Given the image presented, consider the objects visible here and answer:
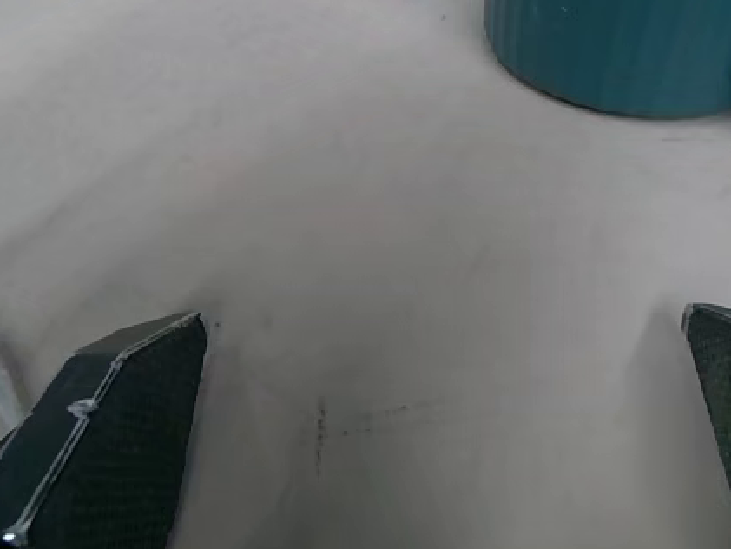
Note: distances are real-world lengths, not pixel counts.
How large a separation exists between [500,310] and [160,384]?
56 mm

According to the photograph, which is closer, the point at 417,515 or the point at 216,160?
the point at 417,515

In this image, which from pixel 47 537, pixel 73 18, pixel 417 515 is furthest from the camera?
pixel 73 18

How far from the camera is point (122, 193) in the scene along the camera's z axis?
0.446ft

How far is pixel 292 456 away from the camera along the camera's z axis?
0.319 ft

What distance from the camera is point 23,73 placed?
0.17 m

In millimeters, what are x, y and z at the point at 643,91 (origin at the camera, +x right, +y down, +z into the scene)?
(56, -37, 135)

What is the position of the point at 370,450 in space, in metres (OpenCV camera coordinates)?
(0.001, 0.025, 0.097)

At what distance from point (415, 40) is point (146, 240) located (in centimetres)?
8.5

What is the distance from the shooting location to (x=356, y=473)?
95 millimetres

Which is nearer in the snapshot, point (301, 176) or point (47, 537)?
point (47, 537)

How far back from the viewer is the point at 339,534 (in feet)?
0.29

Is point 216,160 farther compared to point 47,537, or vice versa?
point 216,160

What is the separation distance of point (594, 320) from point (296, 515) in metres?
0.06

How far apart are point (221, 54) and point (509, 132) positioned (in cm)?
7.5

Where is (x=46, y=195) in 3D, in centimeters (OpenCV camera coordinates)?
(-6.4, -1.6, 13.7)

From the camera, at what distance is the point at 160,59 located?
169 mm

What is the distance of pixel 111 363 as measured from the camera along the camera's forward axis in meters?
0.07

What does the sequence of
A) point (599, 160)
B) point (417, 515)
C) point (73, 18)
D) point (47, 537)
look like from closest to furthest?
point (47, 537) < point (417, 515) < point (599, 160) < point (73, 18)

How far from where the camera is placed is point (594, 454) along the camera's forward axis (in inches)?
3.72

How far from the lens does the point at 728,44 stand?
0.12m

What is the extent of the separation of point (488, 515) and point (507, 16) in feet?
0.34

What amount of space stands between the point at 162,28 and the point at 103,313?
3.84 inches
